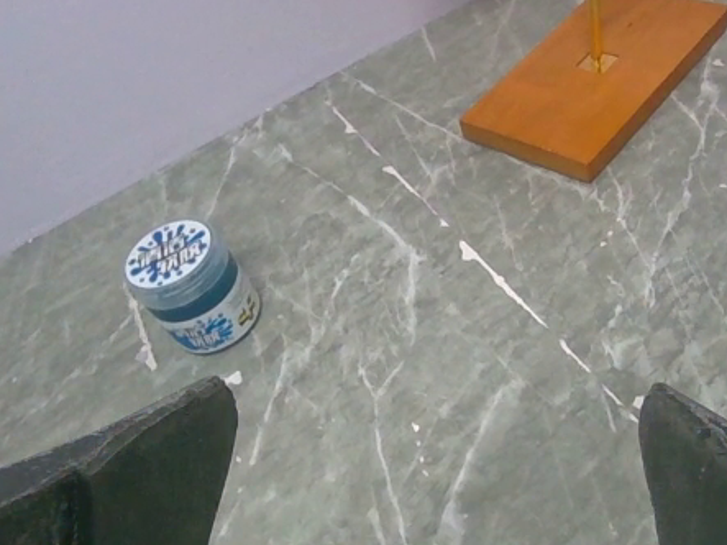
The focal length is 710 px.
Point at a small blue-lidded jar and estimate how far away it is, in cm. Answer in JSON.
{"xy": [187, 281], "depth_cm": 43.6}
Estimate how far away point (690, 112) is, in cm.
53.2
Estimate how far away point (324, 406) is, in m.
0.437
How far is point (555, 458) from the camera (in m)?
0.383
